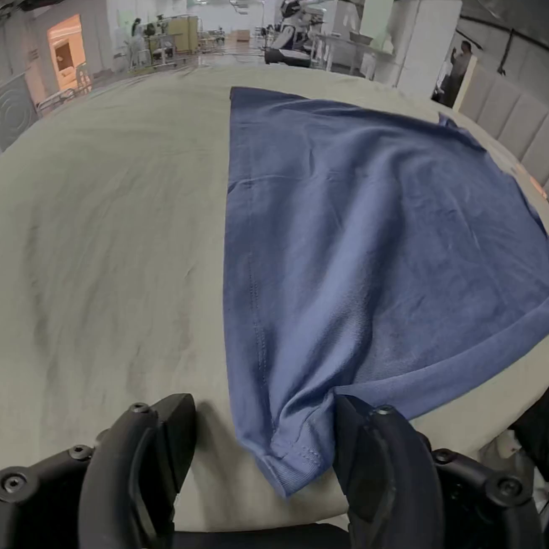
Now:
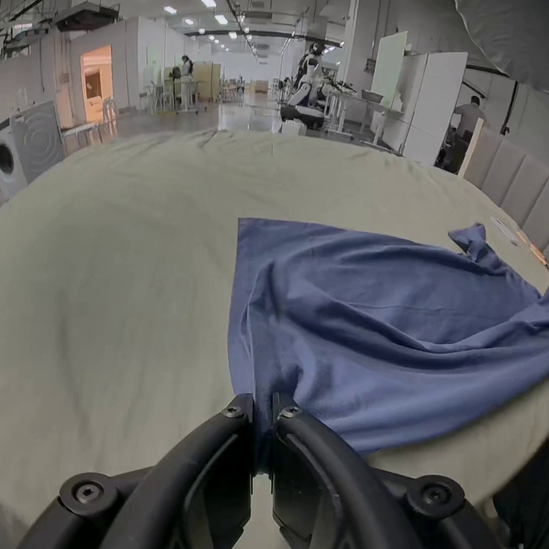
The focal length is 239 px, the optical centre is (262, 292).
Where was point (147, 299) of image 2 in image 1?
[123, 185]
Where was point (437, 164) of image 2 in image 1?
[431, 105]
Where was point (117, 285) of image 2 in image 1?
[92, 182]
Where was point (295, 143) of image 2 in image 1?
[280, 70]
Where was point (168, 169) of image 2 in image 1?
[147, 97]
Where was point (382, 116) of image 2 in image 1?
[373, 59]
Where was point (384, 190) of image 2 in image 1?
[375, 105]
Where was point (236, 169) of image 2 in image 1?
[218, 88]
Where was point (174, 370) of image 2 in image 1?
[148, 238]
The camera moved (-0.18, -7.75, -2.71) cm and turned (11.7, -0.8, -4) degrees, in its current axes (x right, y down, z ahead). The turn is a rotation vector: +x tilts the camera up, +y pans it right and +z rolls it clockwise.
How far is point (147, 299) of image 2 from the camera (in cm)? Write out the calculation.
Match in image 1: (123, 185)
Lens distortion: too large to triangulate
Depth ≈ 23.4 cm
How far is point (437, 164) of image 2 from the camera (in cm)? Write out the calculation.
Match in image 1: (431, 105)
Lens distortion: too large to triangulate
Depth ≈ 208.1 cm
